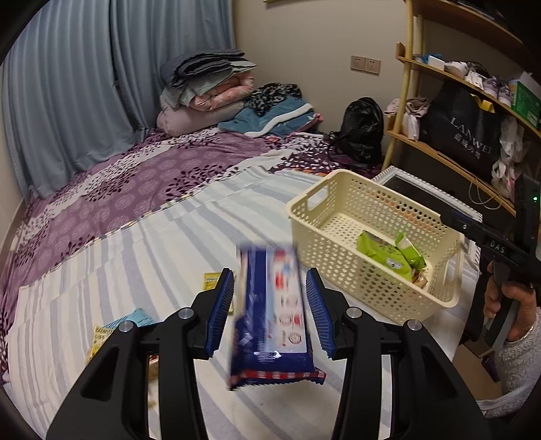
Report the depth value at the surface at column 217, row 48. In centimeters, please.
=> The camera is 120.9 centimeters from the surface at column 217, row 48.
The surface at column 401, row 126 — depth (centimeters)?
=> Looks like 61.2 centimeters.
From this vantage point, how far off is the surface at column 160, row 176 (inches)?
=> It's about 31.9 inches away.
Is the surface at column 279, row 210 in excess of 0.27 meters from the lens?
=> Yep
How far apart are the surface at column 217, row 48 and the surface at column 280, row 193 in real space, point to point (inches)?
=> That's roughly 60.8 inches.
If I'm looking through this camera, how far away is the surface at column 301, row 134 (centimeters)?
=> About 111.2 centimeters from the camera.
